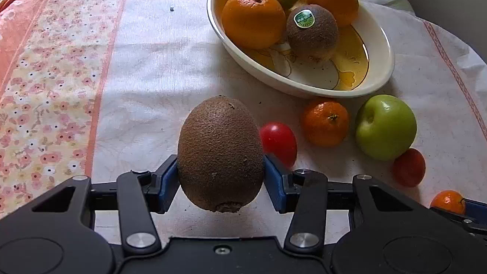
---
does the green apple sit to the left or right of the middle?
right
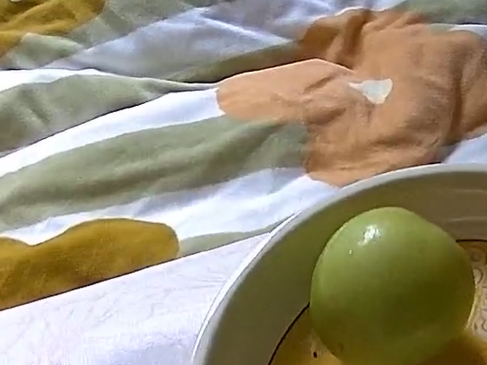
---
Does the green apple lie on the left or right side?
right
